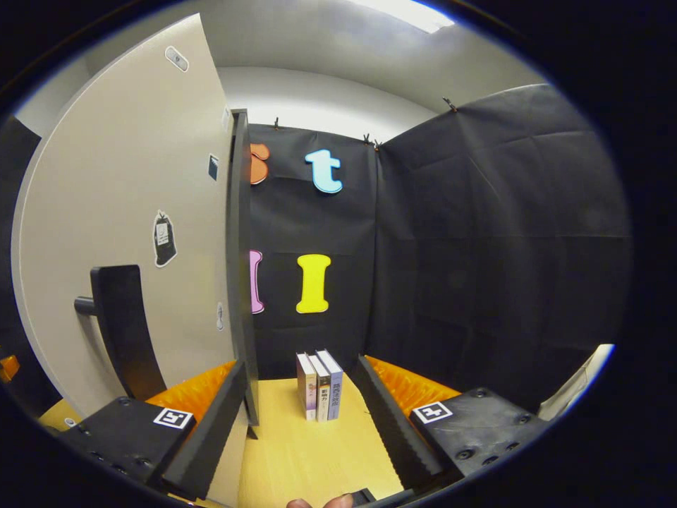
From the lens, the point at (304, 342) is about 1.017 m away.
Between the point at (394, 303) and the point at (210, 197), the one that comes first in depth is the point at (210, 197).
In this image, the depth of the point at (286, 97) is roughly 1.024 m.
